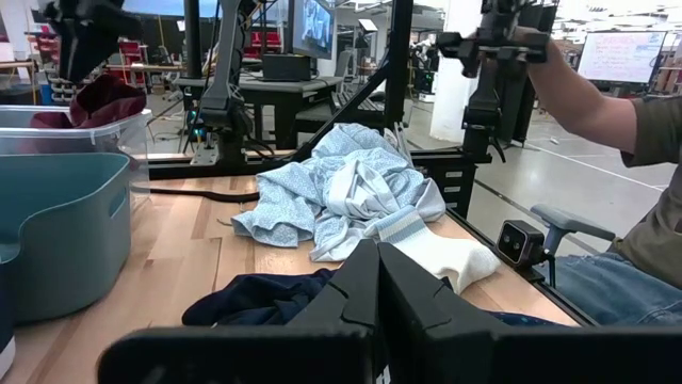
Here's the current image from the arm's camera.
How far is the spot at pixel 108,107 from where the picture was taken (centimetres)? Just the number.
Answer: 52
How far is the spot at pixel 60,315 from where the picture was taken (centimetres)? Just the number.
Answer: 35
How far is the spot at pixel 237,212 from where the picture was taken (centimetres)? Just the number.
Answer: 63
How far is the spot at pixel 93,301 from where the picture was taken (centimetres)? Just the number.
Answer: 38
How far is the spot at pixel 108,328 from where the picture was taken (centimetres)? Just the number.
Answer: 35
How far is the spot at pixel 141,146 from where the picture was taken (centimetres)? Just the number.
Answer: 61
